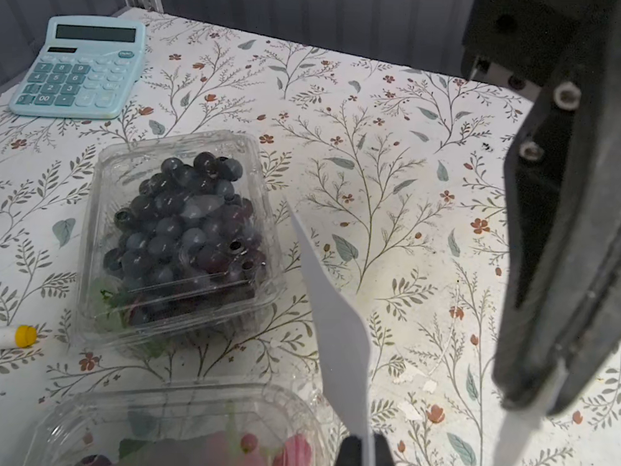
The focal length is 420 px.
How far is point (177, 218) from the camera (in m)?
0.312
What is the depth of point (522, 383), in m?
0.073
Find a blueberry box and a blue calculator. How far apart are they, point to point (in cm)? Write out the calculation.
Blueberry box: at (180, 238), depth ≈ 30.6 cm
Blue calculator: at (84, 71), depth ≈ 49.7 cm
Offset in the image plane ≈ 26.3 cm
Depth offset = 49.7 - 30.6 = 19.1 cm
Distance = sqrt(offset in the image plane^2 + depth offset^2) = sqrt(26.3^2 + 19.1^2) = 32.5 cm
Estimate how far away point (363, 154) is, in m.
0.469
